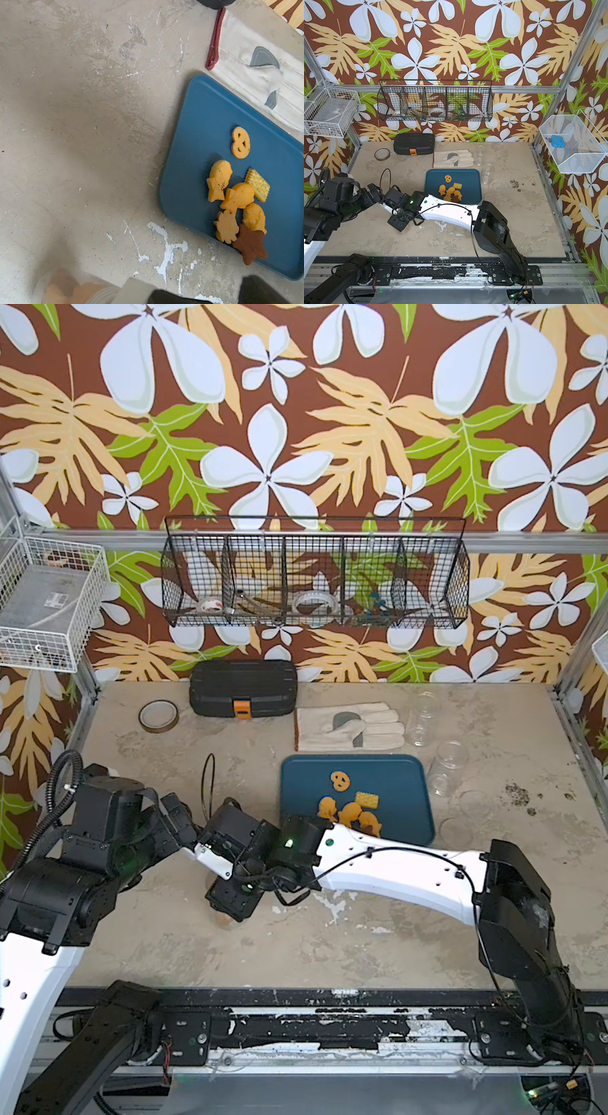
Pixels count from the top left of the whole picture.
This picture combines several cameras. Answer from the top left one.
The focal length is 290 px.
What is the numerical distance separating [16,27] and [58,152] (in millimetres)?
155

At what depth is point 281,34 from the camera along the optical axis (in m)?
0.629

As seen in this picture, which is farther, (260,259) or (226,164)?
(260,259)

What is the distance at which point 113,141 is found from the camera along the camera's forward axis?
379 millimetres

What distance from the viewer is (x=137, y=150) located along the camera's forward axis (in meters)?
0.399

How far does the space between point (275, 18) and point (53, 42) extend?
48.1 centimetres

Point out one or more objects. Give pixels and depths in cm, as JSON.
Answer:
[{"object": "tray", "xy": [197, 127], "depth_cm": 46.0}]

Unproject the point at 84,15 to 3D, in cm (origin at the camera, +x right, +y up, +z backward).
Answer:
(-9.5, 17.7, -37.7)

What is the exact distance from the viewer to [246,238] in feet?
1.498

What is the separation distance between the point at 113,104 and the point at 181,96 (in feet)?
0.399

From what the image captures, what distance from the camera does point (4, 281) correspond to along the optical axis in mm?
288

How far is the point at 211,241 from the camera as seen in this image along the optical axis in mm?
450

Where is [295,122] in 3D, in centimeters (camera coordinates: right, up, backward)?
(25.4, 5.4, -58.0)

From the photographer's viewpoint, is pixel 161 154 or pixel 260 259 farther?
pixel 260 259

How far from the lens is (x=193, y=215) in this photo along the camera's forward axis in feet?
1.421

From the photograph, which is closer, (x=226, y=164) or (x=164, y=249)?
(x=164, y=249)

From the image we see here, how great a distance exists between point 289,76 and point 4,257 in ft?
1.858

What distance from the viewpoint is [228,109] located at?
0.504m
